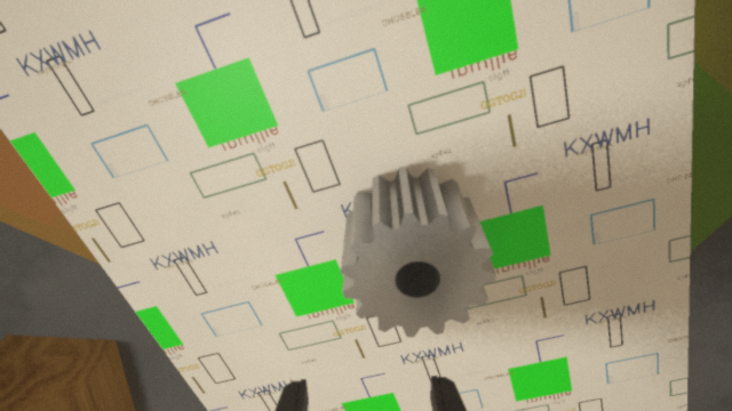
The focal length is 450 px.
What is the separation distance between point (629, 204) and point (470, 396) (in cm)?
7.8

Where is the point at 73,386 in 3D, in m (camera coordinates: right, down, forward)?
(-0.106, 0.066, 0.163)

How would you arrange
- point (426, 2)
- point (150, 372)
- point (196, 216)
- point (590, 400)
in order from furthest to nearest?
point (150, 372) → point (590, 400) → point (196, 216) → point (426, 2)

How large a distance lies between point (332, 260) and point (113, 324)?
0.114m

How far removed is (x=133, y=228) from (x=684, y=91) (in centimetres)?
13.5

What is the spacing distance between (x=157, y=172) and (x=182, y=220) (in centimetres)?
1.4

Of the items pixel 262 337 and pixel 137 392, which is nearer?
pixel 262 337

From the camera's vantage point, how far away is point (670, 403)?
14.5 centimetres

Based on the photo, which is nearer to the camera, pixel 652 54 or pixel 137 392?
pixel 652 54

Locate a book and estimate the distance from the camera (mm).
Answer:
(336,98), 100 mm

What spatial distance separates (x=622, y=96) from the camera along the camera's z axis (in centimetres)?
9.8

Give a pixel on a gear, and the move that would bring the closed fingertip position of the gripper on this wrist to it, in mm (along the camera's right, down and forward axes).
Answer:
[415, 238], offset (9, -31, -2)

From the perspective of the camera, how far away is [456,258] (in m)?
0.092

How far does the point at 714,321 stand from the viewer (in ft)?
0.570

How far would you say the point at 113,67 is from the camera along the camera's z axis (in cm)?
9.7

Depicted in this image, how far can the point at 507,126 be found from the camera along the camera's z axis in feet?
0.334

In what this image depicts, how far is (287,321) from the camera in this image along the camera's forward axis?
0.131 metres

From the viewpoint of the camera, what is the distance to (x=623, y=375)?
5.48 inches

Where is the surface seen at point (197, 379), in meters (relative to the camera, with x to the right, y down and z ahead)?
(-0.054, 0.056, 0.143)
